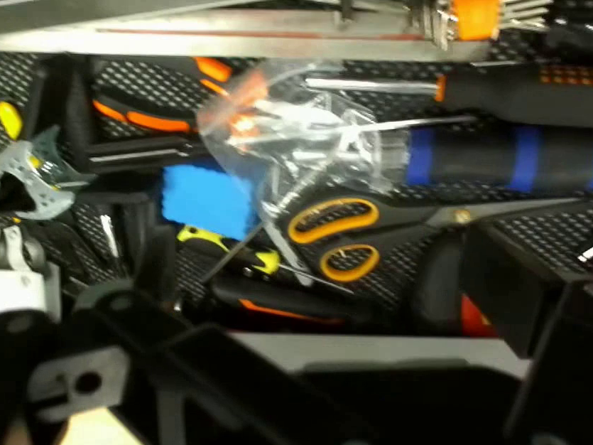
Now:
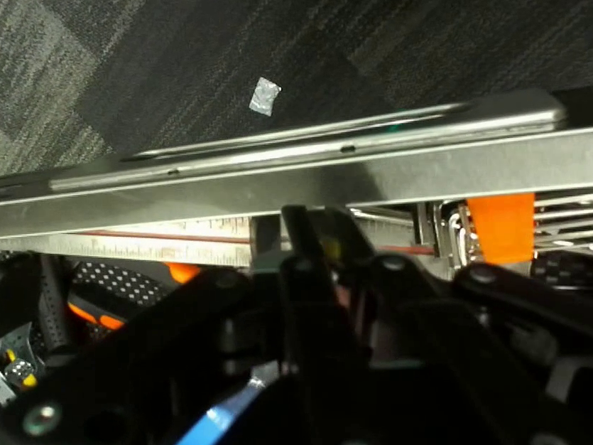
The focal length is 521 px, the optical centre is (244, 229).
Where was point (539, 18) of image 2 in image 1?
out of view
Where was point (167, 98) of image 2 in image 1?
out of view
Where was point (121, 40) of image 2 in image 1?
out of view
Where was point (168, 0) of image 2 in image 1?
out of view
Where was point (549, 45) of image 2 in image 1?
out of view
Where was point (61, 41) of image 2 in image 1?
out of view
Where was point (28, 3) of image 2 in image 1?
out of view
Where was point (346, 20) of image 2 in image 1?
out of view
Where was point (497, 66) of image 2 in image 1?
out of view
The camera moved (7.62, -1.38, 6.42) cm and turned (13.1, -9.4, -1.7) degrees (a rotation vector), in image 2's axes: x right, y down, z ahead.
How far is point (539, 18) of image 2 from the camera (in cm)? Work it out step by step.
Match in image 1: out of view, so can't triangulate
Depth by eye ≈ 91.6 cm
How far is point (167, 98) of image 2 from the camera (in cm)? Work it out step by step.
Match in image 1: out of view, so can't triangulate
Depth by eye ≈ 119.1 cm
